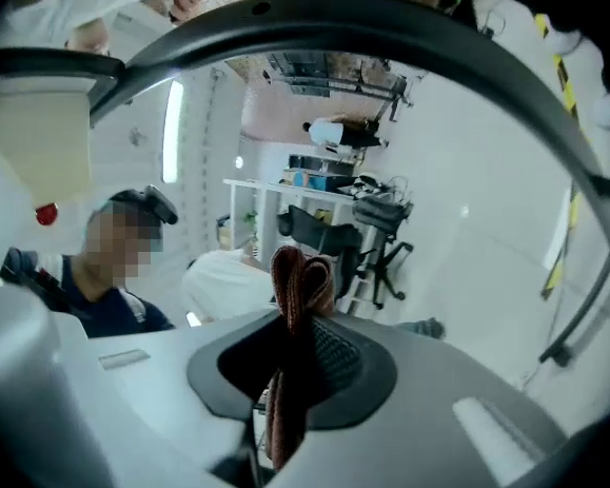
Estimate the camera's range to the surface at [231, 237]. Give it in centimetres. 200 centimetres
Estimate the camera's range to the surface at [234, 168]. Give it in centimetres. 241 centimetres
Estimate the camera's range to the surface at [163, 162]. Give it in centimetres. 118 centimetres
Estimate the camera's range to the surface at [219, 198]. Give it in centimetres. 262 centimetres
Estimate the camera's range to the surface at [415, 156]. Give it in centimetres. 112 centimetres
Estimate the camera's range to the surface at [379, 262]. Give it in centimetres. 125 centimetres
